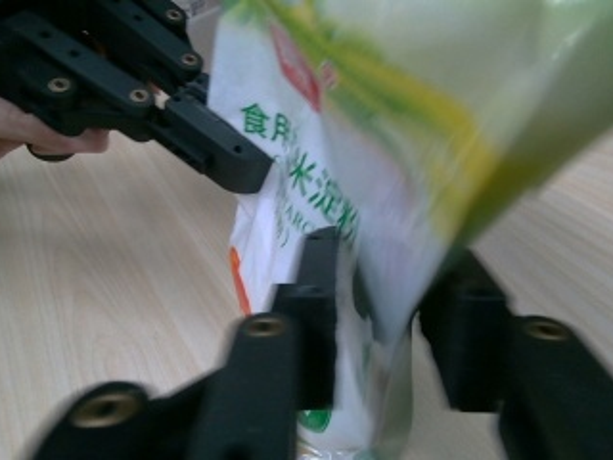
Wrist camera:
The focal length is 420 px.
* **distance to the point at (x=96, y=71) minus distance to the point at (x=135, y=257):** -4 inches
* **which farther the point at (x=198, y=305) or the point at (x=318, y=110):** the point at (x=198, y=305)
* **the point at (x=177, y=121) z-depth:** 6 inches
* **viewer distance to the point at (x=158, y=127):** 6 inches
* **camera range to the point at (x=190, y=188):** 11 inches
